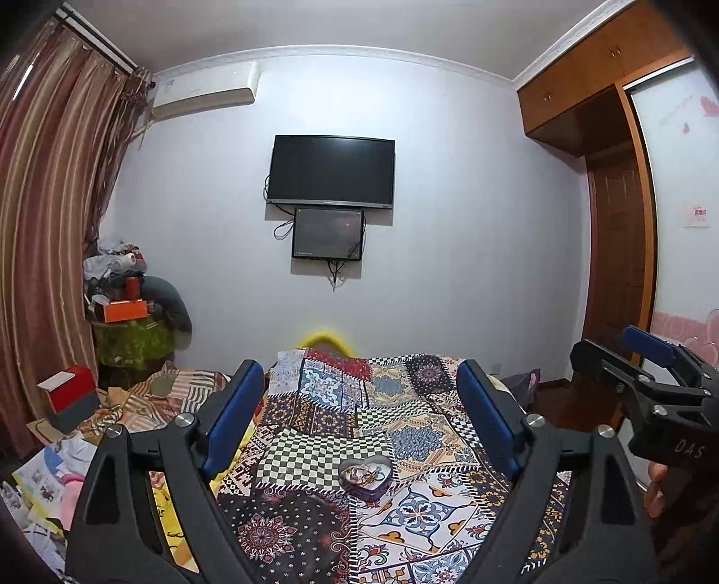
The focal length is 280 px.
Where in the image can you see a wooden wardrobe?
(616, 279)

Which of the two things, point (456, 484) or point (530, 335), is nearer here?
point (456, 484)

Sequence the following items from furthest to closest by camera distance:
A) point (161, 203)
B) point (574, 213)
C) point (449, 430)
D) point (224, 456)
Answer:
point (574, 213), point (161, 203), point (449, 430), point (224, 456)

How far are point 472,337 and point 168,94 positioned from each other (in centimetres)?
281.4

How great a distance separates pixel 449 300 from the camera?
1.701 meters

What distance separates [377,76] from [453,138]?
2.273ft

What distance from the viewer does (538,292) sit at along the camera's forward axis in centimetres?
175.9

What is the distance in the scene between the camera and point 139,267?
1249mm

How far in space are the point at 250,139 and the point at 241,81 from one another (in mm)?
441

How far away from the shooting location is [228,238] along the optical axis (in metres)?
1.541

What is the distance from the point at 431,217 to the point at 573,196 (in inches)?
54.86

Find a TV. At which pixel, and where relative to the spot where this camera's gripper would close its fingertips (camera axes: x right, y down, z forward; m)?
(331,172), offset (-0.164, -0.709, 1.357)

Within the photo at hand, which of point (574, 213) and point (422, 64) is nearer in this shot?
point (422, 64)

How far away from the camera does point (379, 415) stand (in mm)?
720

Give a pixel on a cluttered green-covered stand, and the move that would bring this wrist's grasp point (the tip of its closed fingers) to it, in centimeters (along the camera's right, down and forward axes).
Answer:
(130, 342), offset (-124.8, 25.0, 96.7)

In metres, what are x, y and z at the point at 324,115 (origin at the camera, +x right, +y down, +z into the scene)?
(-0.231, -1.115, 1.503)

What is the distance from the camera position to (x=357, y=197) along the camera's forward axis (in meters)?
1.515

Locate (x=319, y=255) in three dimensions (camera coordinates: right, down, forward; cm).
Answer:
(-23.1, -19.3, 153.2)

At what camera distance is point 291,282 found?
5.272ft

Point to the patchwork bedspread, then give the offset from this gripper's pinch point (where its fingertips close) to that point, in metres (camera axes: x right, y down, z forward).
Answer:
(405,404), offset (0.133, 0.308, 0.634)

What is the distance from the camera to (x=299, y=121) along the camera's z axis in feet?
4.906

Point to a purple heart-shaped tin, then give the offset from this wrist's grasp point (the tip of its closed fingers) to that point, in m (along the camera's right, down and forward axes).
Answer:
(365, 475), offset (0.010, 0.301, 0.288)
